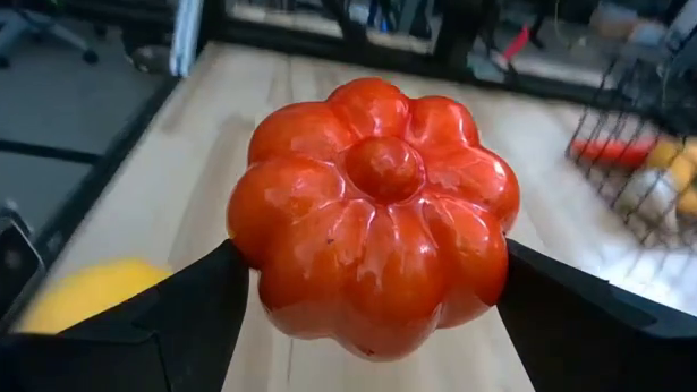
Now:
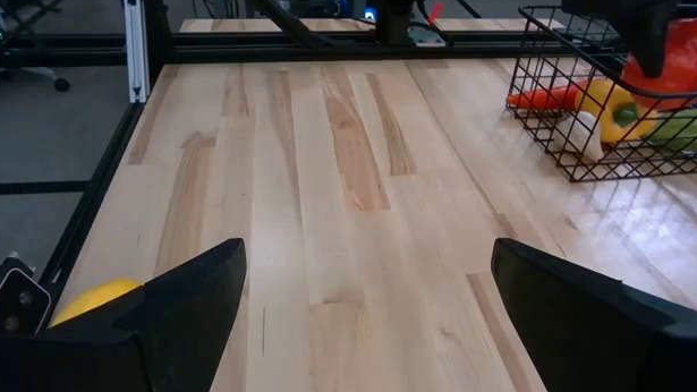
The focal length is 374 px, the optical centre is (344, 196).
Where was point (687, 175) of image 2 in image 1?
out of view
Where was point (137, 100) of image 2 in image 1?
[178, 70]
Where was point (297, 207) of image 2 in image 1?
hidden
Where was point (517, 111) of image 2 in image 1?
[579, 159]
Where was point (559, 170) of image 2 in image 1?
[626, 231]
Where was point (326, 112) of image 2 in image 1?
hidden
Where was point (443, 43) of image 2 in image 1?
[502, 79]
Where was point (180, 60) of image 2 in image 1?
[229, 39]
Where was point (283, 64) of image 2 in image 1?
[334, 64]
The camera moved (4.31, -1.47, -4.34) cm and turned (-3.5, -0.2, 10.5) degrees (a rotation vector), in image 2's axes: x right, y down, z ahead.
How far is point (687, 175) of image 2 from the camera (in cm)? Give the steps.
In image 1: out of view, so can't triangulate
Depth ~ 42.5 cm
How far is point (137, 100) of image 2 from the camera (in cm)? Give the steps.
In image 1: (178, 70)
Lens distortion: small
Without the rotation = (178, 70) rotated by (3.5, 0.2, -10.5) degrees = (154, 78)
Shift in y = 78 - 100 = -22 px
Pixels from centre = 78 - 196 = -118 px
Depth = (focal length * move down - pixels from centre * move ahead) / shift = (374 * (-1.47) - (-118) * (-4.34)) / (-22) = (-549.78 - 512.12) / (-22) = -1061.9 / (-22) = 48.3 cm
